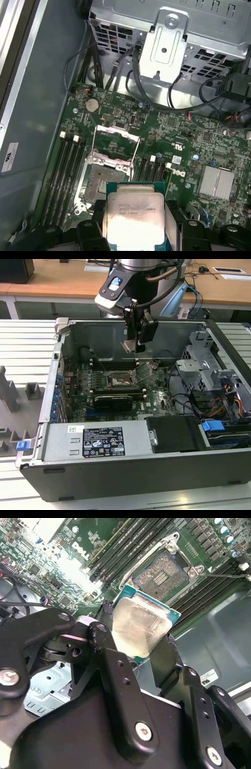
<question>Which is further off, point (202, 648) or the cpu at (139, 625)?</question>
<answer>point (202, 648)</answer>
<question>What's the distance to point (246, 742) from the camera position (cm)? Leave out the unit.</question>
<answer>9.0</answer>
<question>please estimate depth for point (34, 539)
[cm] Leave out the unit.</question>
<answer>25.8</answer>
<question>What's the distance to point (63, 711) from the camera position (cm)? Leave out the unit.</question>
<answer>6.4</answer>
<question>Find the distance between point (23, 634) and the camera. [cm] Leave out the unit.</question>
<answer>7.9</answer>
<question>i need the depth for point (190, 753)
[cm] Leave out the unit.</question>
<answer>7.0</answer>
